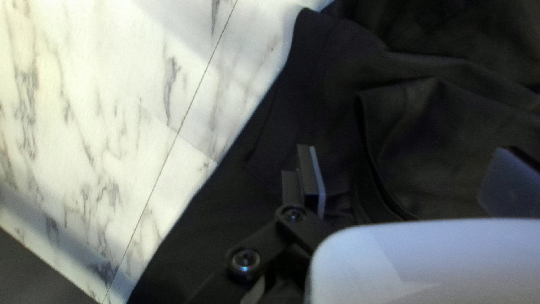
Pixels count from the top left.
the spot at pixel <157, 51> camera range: 11 inches
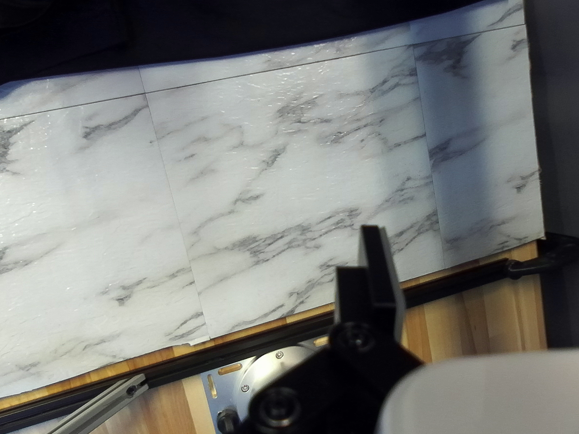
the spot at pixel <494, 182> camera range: 25 inches
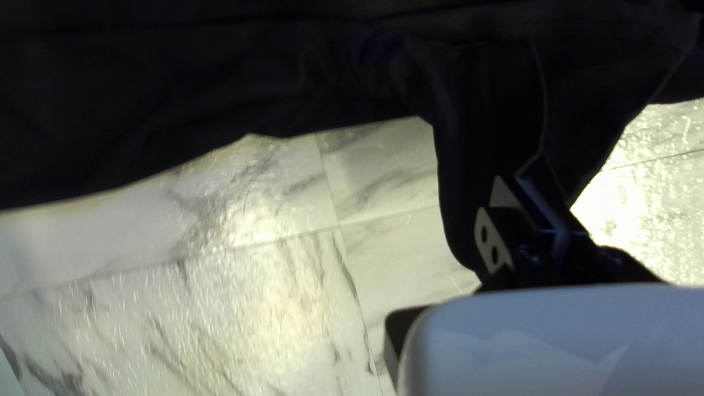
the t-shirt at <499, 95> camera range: 9 inches
